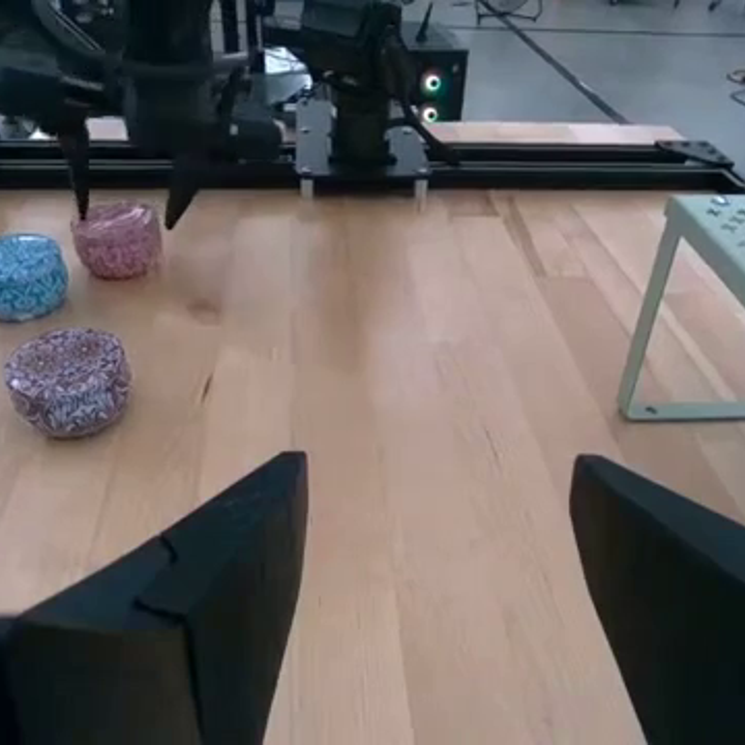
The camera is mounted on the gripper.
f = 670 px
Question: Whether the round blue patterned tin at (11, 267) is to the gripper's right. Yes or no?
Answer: no

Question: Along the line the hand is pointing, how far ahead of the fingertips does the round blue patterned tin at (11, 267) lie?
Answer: 338 mm

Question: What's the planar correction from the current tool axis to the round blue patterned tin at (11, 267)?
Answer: left: 257 mm, down: 37 mm

